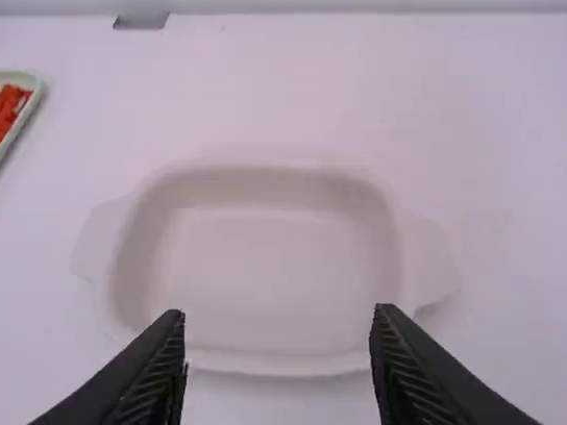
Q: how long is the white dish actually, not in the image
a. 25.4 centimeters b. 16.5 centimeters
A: a.
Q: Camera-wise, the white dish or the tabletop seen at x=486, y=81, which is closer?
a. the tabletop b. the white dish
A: b.
